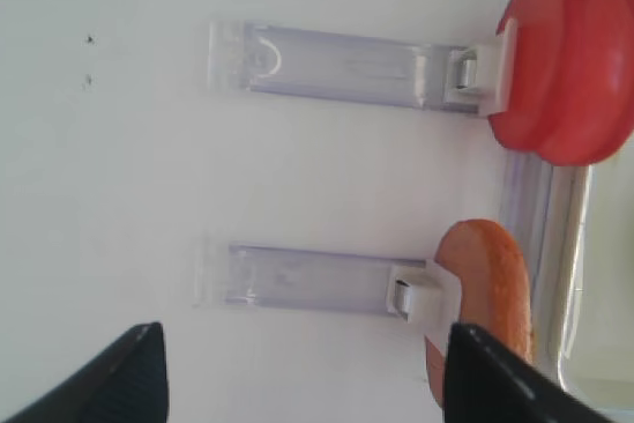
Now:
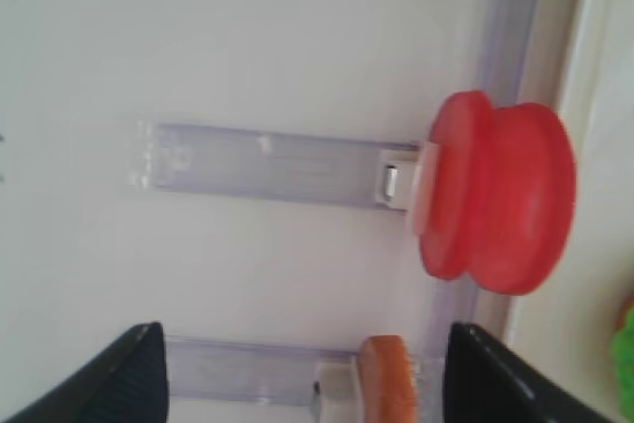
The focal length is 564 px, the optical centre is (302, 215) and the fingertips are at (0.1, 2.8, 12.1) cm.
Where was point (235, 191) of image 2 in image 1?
[315, 93]
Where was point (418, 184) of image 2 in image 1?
[503, 63]
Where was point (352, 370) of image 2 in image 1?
[431, 268]
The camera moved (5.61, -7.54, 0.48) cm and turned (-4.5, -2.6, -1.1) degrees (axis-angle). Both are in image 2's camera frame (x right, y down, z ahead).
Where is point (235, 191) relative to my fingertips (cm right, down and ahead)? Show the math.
Match in image 1: (315, 93)
Lens distortion: small
Corrected for the turn = (315, 93) rotated by (4.5, 2.6, 1.1) degrees = (344, 46)
Shift in y = 46 - 191 = -145 px
Pixels from centre = 46 - 215 = -169 px
Depth = (focal length * move down - pixels from centre * move ahead) / shift = (564 * (-7.54) - (-169) * 0.48) / (-145) = (-4252.56 - (-81.12)) / (-145) = -4171.44 / (-145) = 28.8 cm
Right of the camera = (x - centre x) * depth / focal length = (235 - 302) * 28.8 / 564 = -3.4 cm
Down from the camera = (y - centre y) * depth / focal length = (191 - 215) * 28.8 / 564 = -1.2 cm
From the fingertips = (right, down, depth) - fingertips = (-3.4, -1.2, 28.8) - (0.1, 2.8, 12.1) = (-3.5, -4.0, 16.7) cm
Is that point where the fingertips would close? no
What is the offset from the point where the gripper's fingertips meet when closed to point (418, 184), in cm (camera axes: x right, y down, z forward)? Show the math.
Match in image 1: (503, 63)
Lens distortion: small
Corrected for the turn = (503, 63) rotated by (4.5, 2.6, 1.1) degrees = (541, 15)
Shift in y = 15 - 184 = -169 px
Pixels from centre = 15 - 215 = -200 px
Depth = (focal length * move down - pixels from centre * move ahead) / shift = (564 * (-7.54) - (-200) * 0.48) / (-169) = (-4252.56 - (-96)) / (-169) = -4156.56 / (-169) = 24.6 cm
Right of the camera = (x - centre x) * depth / focal length = (418 - 302) * 24.6 / 564 = 5.1 cm
Down from the camera = (y - centre y) * depth / focal length = (184 - 215) * 24.6 / 564 = -1.4 cm
From the fingertips = (right, down, depth) - fingertips = (5.1, -1.4, 24.6) - (0.1, 2.8, 12.1) = (5.0, -4.2, 12.5) cm
Is that point where the fingertips would close? no
